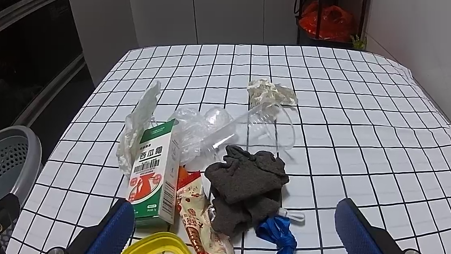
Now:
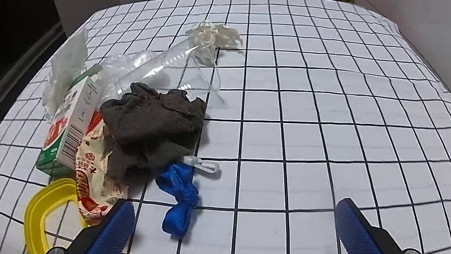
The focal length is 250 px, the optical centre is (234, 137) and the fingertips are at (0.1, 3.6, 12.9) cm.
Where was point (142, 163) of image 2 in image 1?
[246, 218]
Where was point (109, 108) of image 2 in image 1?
[217, 171]
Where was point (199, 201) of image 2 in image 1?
[296, 245]
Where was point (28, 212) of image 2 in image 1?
out of view
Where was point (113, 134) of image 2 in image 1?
[223, 194]
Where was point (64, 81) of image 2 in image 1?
[139, 133]
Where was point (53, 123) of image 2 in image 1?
[134, 176]
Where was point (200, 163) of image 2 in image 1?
[288, 213]
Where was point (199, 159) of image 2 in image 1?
[286, 210]
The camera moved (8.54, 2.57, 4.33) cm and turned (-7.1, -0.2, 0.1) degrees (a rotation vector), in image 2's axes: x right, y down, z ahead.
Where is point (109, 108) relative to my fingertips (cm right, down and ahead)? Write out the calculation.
Match in image 1: (217, 171)
Lens distortion: too large to triangulate
Depth ≈ 18.1 cm
Right of the camera ≈ -10.0 cm
Down from the camera ≈ -2.3 cm
Offset = (right, down, depth) - fingertips = (-10.0, -2.3, 18.1) - (0.1, 3.6, 12.9) = (-10.1, -5.9, 5.2) cm
Would closing now pinch that exact spot? no
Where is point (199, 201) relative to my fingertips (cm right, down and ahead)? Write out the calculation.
Match in image 1: (296, 245)
Lens distortion: large, but it mostly cancels out here
Corrected for the turn = (296, 245) rotated by (7.1, 0.2, -0.1) degrees = (294, 210)
Disparity in x = 294 - 199 = 95 px
Pixels from centre = 294 - 234 = 60 px
Depth = (focal length · move right - pixels from centre · move ahead) / disparity = (250 · 8.54 - 60 · 4.33) / 95 = (2135 - 259.8) / 95 = 1875.2 / 95 = 19.7 cm
Right of the camera ≈ -2.9 cm
Down from the camera ≈ 5.2 cm
Offset = (right, down, depth) - fingertips = (-2.9, 5.2, 19.7) - (0.1, 3.6, 12.9) = (-3.0, 1.6, 6.8) cm
Would closing now pinch that exact spot? no
